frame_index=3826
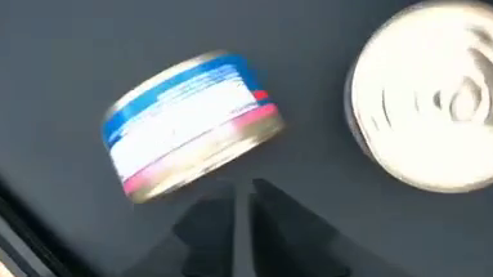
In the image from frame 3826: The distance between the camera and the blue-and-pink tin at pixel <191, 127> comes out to 17.0 centimeters.
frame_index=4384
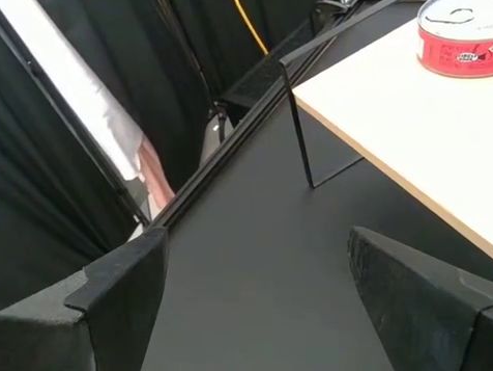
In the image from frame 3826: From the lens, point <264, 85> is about 24.7 centimeters away.
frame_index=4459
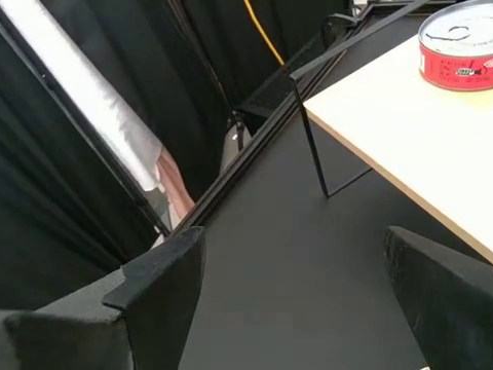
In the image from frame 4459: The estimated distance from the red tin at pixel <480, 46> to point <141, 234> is 145.1 centimeters.
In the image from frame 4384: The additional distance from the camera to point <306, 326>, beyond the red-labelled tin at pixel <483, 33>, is 8.1 centimeters.
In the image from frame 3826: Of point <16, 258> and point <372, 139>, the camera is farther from point <16, 258>.
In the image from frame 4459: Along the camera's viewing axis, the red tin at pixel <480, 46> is 24.5 centimeters out.
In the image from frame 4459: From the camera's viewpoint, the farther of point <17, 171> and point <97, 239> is point <97, 239>.
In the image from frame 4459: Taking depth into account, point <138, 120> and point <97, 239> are 50.2 centimeters apart.
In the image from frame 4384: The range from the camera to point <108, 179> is 136.0 centimeters.
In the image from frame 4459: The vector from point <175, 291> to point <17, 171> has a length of 118.8 centimeters.
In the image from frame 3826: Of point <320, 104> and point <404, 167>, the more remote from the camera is point <320, 104>.
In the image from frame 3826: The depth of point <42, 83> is 24.8 centimeters.
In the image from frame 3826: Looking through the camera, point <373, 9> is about 24.3 centimeters away.
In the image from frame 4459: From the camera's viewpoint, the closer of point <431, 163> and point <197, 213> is point <431, 163>.
